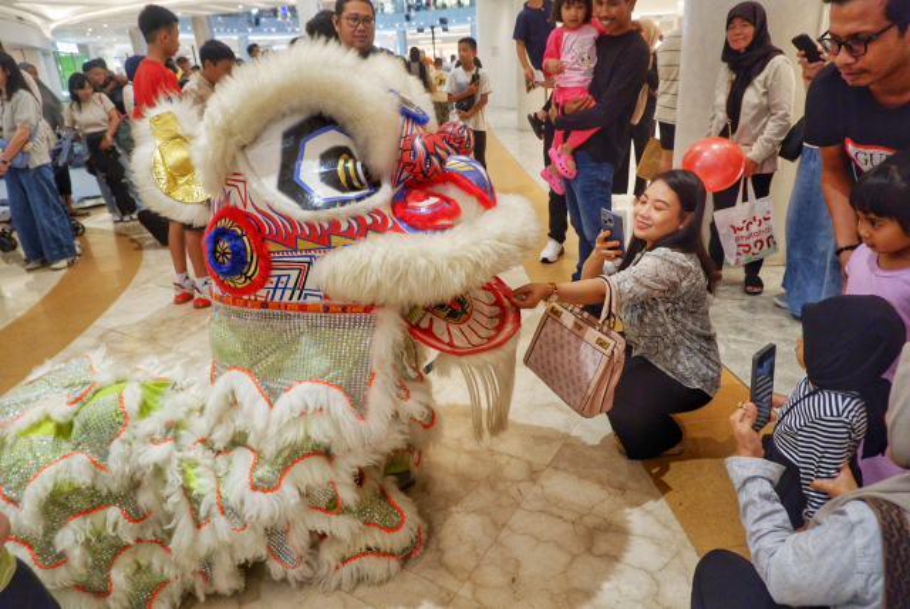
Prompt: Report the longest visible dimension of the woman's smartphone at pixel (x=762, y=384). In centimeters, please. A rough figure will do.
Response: 18 cm

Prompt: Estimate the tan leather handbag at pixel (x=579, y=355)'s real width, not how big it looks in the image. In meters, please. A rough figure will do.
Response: 0.28 m

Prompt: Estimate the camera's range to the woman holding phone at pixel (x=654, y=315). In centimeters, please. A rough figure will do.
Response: 201 cm

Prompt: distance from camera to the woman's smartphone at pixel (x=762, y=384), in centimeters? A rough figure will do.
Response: 157 cm

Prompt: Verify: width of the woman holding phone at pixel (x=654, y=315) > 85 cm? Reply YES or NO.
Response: NO

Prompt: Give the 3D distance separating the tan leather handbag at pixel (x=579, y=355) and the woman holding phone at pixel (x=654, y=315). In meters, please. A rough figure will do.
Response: 0.34 m

